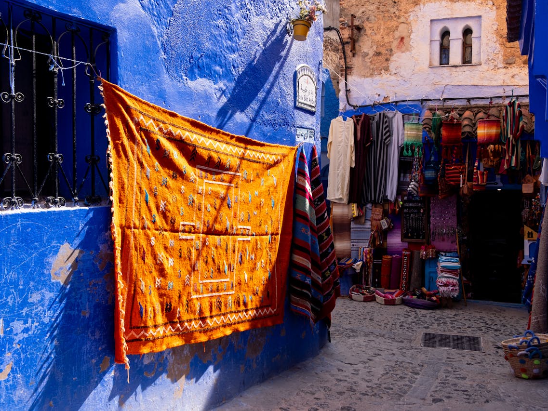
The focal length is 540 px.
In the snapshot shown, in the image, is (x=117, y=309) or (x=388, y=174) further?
(x=388, y=174)

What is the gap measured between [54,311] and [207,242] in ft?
4.54

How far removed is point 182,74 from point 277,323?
2.51 meters

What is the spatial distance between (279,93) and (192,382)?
113 inches

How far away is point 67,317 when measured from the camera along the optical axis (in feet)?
10.2

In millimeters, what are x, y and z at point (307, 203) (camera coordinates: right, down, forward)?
(341, -20, 5559)

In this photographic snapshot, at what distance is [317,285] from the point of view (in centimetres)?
570

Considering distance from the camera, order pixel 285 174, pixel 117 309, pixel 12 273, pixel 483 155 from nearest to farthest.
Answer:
pixel 12 273
pixel 117 309
pixel 285 174
pixel 483 155

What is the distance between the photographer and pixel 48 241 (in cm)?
295

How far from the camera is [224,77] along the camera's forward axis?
4.54 metres

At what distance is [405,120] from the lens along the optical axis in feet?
33.2

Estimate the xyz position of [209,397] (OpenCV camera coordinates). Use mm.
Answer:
(-521, 1550, 4366)

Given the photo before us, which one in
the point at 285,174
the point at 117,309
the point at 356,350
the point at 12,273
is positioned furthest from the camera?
the point at 356,350

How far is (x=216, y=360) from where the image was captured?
446cm

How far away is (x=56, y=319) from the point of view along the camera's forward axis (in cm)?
302

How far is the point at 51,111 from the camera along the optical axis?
11.7 ft

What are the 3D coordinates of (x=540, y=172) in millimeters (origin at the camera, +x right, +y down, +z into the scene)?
(4334, -541, 8818)

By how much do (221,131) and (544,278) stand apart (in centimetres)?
436

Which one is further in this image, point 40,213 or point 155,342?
point 155,342

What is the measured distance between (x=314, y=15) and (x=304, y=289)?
2822mm

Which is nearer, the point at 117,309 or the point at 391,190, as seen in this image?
the point at 117,309

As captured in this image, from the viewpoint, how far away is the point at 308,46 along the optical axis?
5989 millimetres

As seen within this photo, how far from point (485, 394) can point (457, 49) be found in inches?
323
